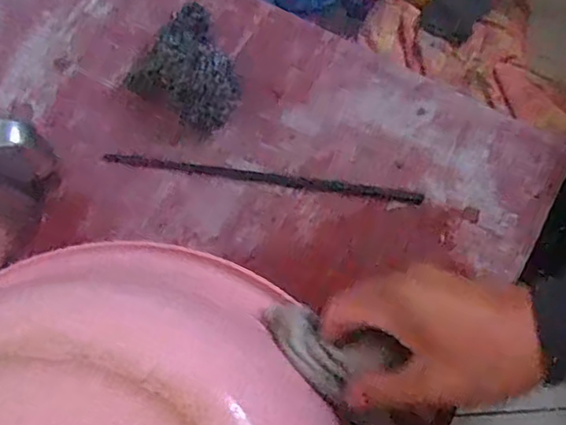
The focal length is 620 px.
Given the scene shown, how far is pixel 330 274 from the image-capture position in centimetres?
43.1

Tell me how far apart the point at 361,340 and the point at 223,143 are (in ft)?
0.615

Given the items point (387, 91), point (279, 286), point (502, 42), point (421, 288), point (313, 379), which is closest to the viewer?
point (421, 288)

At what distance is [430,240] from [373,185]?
5.8 cm

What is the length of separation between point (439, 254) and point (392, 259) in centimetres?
3.4

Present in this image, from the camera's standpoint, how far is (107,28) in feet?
1.632

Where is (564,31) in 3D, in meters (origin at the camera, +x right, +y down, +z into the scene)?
(0.478, -0.307, 1.045)

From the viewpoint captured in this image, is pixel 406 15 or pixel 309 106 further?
pixel 406 15

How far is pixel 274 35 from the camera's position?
489 mm

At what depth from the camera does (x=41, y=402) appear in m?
0.299

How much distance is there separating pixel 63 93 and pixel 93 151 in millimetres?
55

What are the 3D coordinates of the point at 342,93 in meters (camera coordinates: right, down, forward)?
(0.045, -0.090, 0.476)

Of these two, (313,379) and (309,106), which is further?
(309,106)

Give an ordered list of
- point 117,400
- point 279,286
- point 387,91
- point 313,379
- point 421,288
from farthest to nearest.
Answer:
point 387,91 > point 279,286 > point 313,379 > point 421,288 > point 117,400

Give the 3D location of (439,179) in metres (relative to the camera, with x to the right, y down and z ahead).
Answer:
(0.116, -0.024, 0.453)

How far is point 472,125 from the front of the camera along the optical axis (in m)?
0.461

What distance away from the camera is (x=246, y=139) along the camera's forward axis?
1.535 ft

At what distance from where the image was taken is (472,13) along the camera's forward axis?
947 millimetres

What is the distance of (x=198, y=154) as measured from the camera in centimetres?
46.7

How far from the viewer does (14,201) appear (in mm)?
429

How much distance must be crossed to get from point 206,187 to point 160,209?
0.037 meters

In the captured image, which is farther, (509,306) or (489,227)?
(489,227)

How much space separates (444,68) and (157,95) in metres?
0.560
